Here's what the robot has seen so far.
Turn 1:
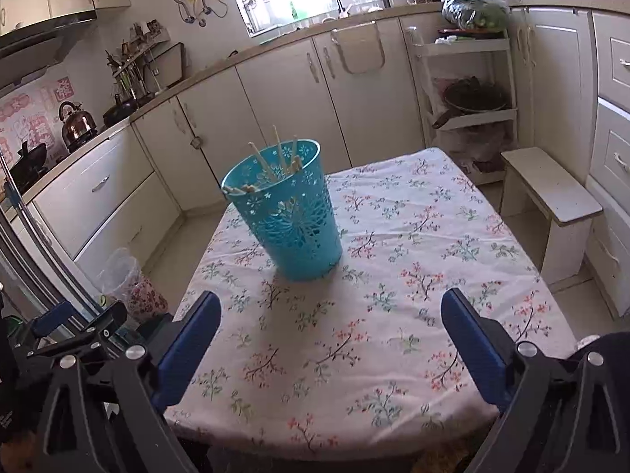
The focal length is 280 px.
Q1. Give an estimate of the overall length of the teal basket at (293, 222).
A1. 7.5 inches

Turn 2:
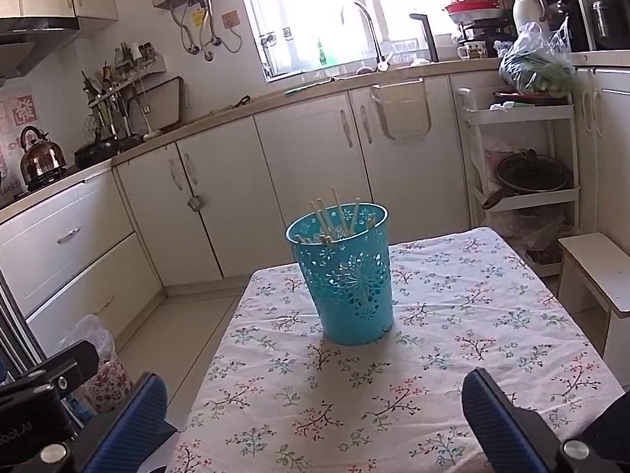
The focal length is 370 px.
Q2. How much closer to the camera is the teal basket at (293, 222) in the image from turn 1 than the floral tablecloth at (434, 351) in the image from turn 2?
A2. 4.6 inches

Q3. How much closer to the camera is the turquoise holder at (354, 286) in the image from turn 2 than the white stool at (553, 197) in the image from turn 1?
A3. 4.7 inches

